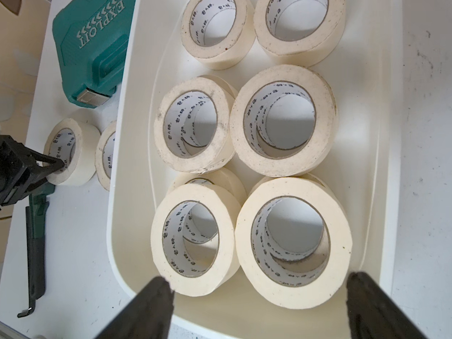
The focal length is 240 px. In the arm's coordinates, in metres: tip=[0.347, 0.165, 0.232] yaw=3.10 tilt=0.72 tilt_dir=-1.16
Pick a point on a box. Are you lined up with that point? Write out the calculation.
Box: pixel (134, 165)
Spot straight below the gripper: (317, 230)
Error right in the picture ≈ -0.241 m
Error up in the picture ≈ 0.075 m
Picture right, in the arm's axes = (cos(yaw), sin(yaw)) = (cos(3.10), sin(3.10)) = (-0.999, 0.042)
Picture up, in the arm's axes = (-sin(yaw), cos(yaw)) = (-0.042, -0.999)
Move = error right × picture right + error up × picture up = -0.241 × (-0.999, 0.042) + 0.075 × (-0.042, -0.999) = (0.238, -0.085) m
Target = tip + move = (0.347, 0.165) + (0.238, -0.085) = (0.585, 0.080) m
Length of the move = √(0.238² + (-0.085)²) = 0.253 m
Lined up (within 0.02 m)? 0.253 ≥ 0.02, so no
